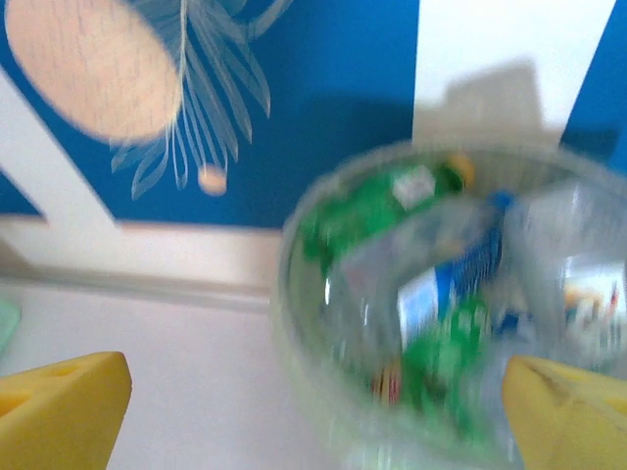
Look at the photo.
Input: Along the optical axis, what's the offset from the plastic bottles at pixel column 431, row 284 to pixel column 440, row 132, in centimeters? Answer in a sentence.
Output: From the camera, pixel column 440, row 132 is more distant than the plastic bottles at pixel column 431, row 284 by 12.9 centimetres.
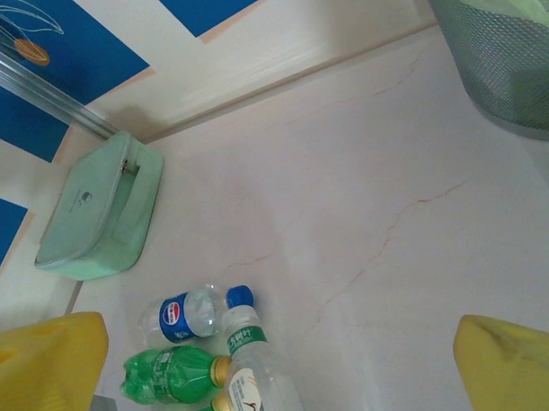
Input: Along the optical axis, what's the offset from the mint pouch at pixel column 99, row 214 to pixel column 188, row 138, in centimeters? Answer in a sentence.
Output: From the camera, pixel column 188, row 138 is more distant than the mint pouch at pixel column 99, row 214 by 11.7 centimetres.
